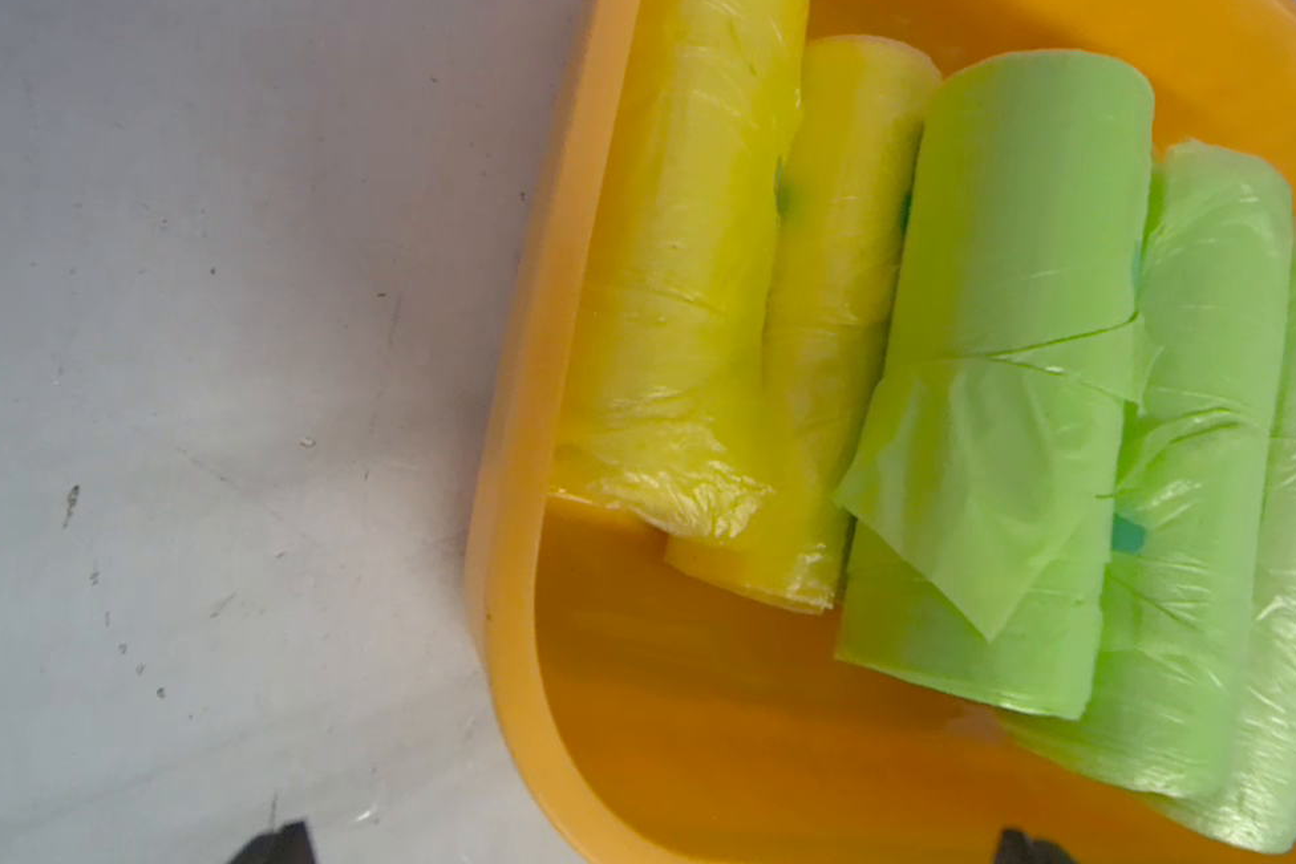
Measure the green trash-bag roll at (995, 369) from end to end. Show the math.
Real size ≈ 12.5 cm
Edge pixels: (949, 691), (1042, 52)
Apparent size = √((1042 - 949)² + (691 - 52)²) = 646 px
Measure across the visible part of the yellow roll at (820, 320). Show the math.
Real size ≈ 13.0 cm
Edge pixels: (745, 594), (897, 43)
Apparent size = √((897 - 745)² + (594 - 43)²) = 572 px
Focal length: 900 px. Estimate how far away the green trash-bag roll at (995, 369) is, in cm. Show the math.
Depth = focal length · real size / apparent size = 900 · 12.5 / 646 = 17.4 cm
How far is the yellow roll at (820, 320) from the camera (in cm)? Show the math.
Depth = focal length · real size / apparent size = 900 · 13.0 / 572 = 20.5 cm
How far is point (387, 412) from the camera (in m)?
0.201
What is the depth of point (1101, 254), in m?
0.182
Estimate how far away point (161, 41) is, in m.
0.186
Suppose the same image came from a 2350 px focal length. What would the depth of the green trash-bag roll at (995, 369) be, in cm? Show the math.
Depth = focal length · real size / apparent size = 2350 · 12.5 / 646 = 45.5 cm
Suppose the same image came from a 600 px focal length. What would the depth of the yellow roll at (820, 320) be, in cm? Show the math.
Depth = focal length · real size / apparent size = 600 · 13.0 / 572 = 13.6 cm
